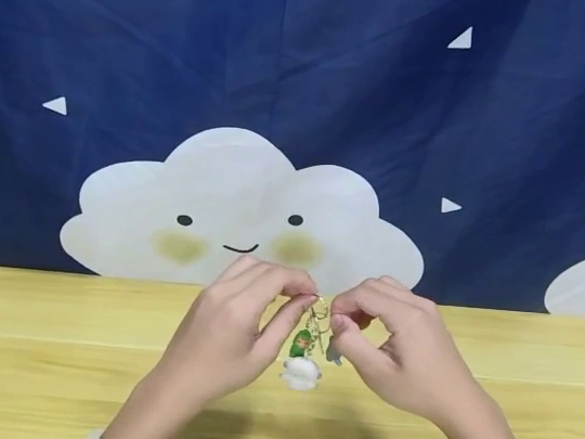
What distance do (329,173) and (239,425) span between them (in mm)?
315

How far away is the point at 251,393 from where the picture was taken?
54.7cm

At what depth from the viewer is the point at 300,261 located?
0.650m

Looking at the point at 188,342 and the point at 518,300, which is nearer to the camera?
the point at 188,342

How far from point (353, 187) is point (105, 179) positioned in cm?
27.5

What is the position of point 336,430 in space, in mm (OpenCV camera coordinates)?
(46, 244, 509)

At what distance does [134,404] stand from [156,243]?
1.027ft

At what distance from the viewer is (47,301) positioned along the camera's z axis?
2.089 feet

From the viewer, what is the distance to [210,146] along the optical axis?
0.531 metres

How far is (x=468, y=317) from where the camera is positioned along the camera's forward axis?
2.208 feet

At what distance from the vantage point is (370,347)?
0.351m

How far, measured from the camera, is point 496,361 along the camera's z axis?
1.975 ft

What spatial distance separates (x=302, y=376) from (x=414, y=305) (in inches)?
5.24

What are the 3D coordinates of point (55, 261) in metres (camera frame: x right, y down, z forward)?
(-0.312, 0.061, 0.657)

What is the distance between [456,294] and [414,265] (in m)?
0.109

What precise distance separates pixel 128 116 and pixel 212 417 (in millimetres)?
352

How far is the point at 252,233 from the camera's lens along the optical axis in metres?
0.631

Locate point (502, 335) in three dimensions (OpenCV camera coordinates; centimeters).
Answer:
(27.1, 16.6, 64.9)

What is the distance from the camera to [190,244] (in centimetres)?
62.8
